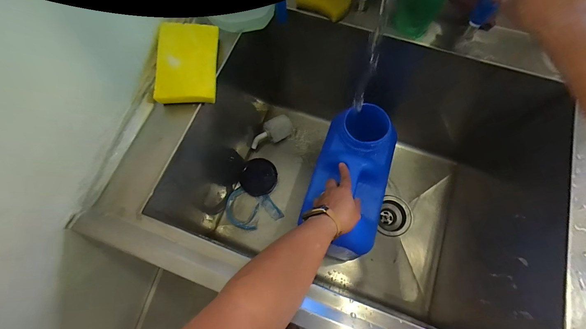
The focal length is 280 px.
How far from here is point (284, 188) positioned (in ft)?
2.671

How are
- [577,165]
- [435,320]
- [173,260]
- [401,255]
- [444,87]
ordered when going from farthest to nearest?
[444,87], [401,255], [435,320], [577,165], [173,260]

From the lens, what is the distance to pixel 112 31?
0.414 m

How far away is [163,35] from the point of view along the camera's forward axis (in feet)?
1.512

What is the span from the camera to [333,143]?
2.008ft

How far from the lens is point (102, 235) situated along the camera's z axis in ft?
1.313

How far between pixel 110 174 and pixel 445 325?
0.757m

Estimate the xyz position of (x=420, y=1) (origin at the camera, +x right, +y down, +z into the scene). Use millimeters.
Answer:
(216, -276, 470)

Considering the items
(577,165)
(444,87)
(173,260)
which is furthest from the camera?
(444,87)

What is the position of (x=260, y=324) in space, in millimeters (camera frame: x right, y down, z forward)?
(-30, 149, 258)

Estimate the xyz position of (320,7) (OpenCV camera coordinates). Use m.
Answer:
(0.053, -0.301, 0.534)

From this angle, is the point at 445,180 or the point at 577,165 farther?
the point at 445,180

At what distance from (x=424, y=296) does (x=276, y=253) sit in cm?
58.3

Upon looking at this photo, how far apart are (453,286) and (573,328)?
32.4 cm

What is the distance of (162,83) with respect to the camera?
0.456 meters

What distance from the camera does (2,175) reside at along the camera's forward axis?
0.348m

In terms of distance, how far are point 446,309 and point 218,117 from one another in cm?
77.8

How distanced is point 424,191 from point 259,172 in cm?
49.1

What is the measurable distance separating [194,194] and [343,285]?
1.524ft

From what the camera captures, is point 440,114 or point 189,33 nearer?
point 189,33

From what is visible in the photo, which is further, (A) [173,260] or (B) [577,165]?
(B) [577,165]

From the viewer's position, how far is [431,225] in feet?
2.601

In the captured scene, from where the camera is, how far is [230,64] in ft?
2.586
